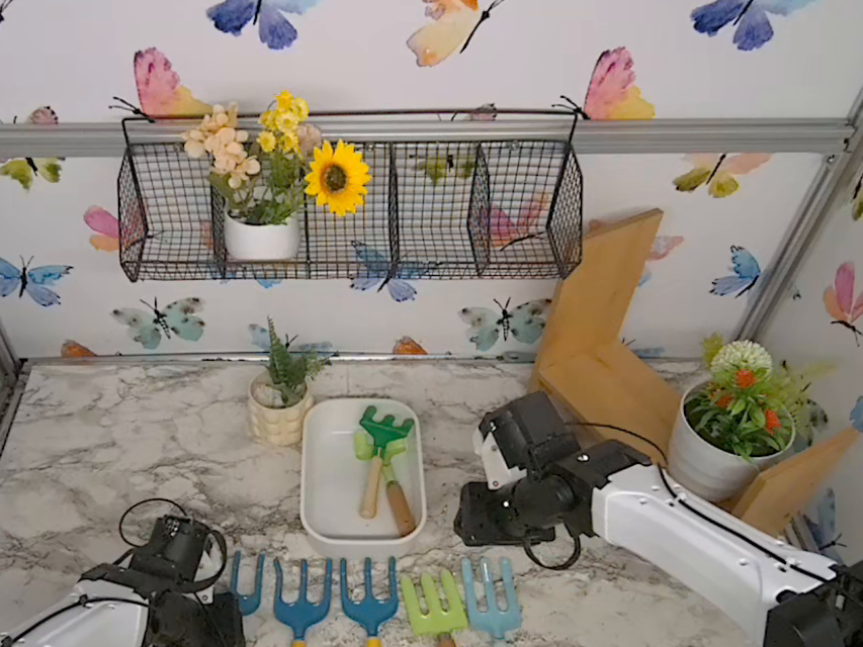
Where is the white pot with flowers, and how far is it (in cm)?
(262, 178), 88.0 cm
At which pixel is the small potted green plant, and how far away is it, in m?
(279, 397), 1.122 m
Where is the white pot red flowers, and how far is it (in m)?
(746, 408), 0.837 m
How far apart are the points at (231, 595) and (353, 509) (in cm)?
26.4
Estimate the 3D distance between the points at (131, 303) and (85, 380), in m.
0.147
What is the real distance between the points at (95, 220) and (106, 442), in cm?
31.8
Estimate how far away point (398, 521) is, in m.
1.031
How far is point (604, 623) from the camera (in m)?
0.954
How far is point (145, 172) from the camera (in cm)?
96.3
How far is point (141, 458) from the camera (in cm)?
111.2
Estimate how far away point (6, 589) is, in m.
0.987
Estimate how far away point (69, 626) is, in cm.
56.2
